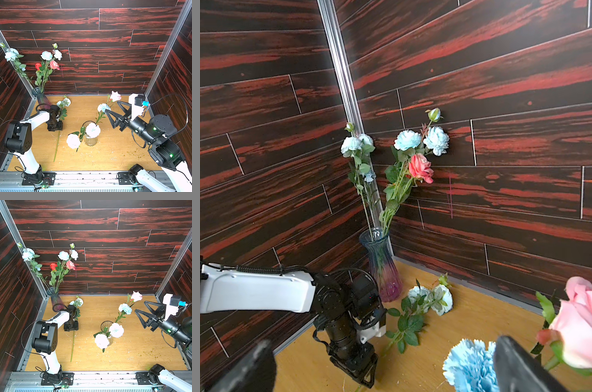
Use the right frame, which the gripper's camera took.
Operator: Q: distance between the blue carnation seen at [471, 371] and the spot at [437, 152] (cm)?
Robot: around 52.2 centimetres
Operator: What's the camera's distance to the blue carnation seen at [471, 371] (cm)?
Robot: around 21.3 centimetres
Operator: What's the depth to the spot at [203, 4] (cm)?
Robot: around 62.8 centimetres
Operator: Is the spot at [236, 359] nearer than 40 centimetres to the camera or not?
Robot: no
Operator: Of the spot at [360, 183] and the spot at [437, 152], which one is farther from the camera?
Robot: the spot at [360, 183]
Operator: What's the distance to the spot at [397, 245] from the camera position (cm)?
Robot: around 107.6 centimetres
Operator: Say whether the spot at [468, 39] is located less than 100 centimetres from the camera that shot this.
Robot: yes
